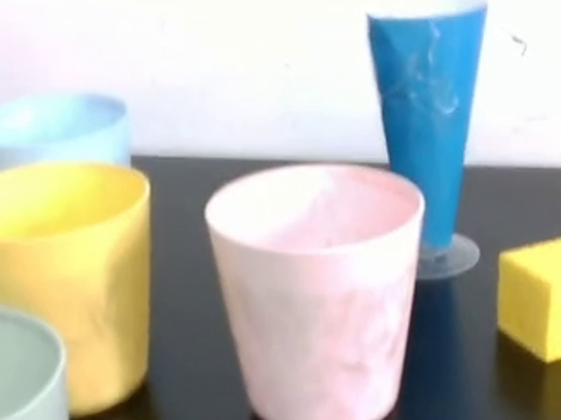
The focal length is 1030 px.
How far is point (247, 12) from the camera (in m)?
0.641
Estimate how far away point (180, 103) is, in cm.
68.3
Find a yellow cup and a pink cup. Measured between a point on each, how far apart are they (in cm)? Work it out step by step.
Yellow cup: at (59, 264), depth ≈ 36.6 cm
Pink cup: at (330, 225), depth ≈ 41.1 cm
Gap across the image ≈ 10.0 cm
Depth gap = 41.1 − 36.6 = 4.5 cm
Total distance = √(gap across the image² + depth gap²) = √(10.0² + 4.5²) = 11.0 cm
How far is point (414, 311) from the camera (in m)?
0.464
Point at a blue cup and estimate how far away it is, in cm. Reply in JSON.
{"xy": [426, 55], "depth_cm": 44.1}
